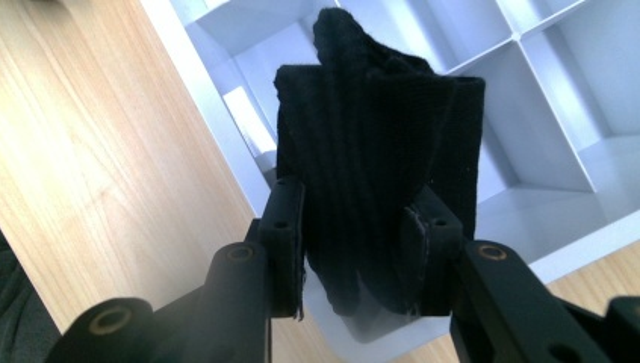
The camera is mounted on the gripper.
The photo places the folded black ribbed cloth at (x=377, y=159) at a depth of 8.8 cm.
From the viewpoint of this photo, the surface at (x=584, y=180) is 14.0 cm away.
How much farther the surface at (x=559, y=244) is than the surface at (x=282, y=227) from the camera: 4.2 cm.
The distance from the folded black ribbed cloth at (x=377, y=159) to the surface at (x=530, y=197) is 12.0 cm.
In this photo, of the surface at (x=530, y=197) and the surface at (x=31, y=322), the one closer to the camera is the surface at (x=530, y=197).
